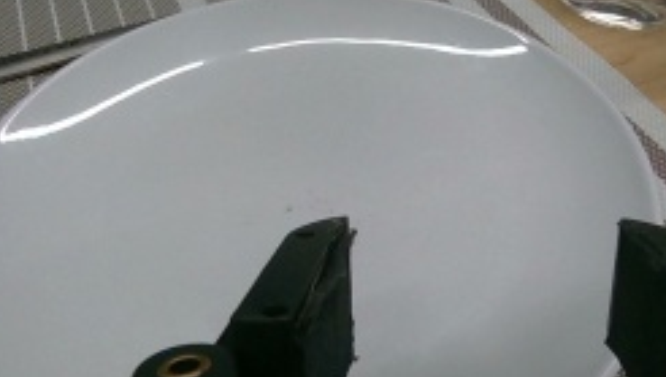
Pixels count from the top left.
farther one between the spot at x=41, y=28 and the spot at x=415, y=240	the spot at x=41, y=28
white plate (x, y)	x=261, y=177
